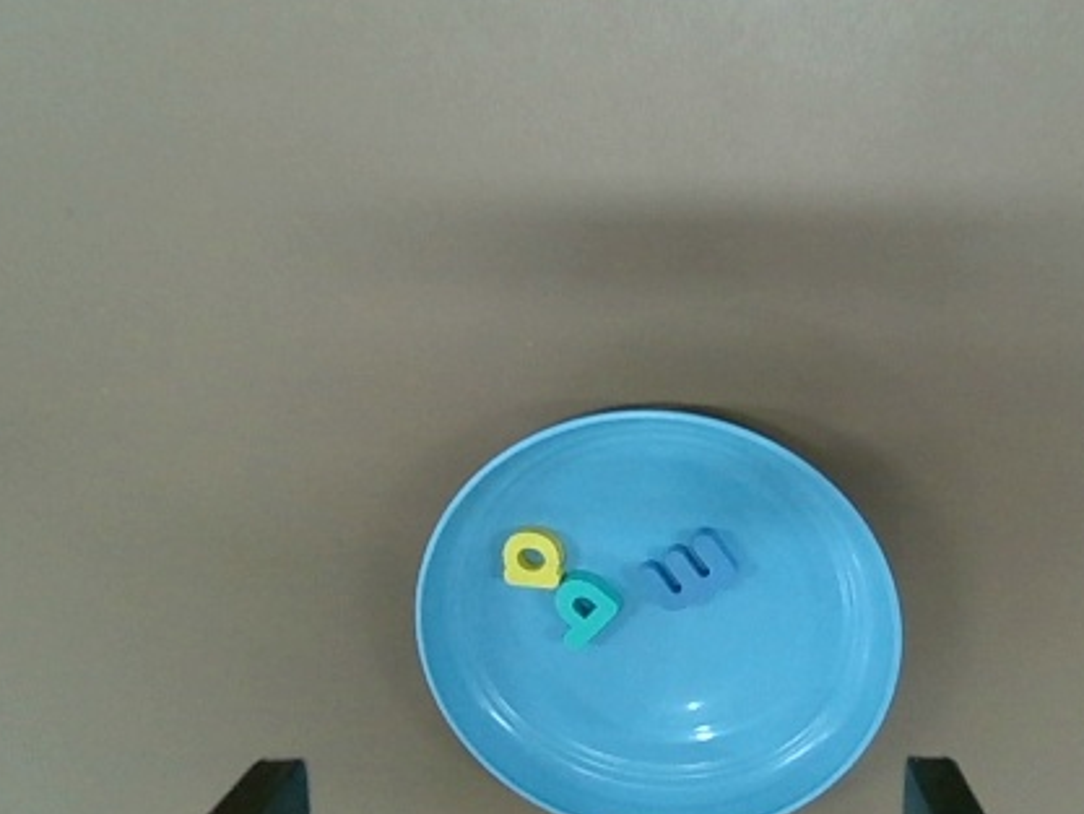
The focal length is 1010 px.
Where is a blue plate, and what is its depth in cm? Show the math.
Location: (697, 711)
Opposite edges: (419, 625), (900, 625)
Apparent size = 900 - 419 = 481 px
Actual size ≈ 19.4 cm
Depth = focal length * actual size / apparent size = 1010 * 19.4 / 481 = 40.7 cm
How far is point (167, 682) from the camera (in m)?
0.464
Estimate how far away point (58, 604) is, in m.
0.455
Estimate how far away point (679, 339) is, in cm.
39.2
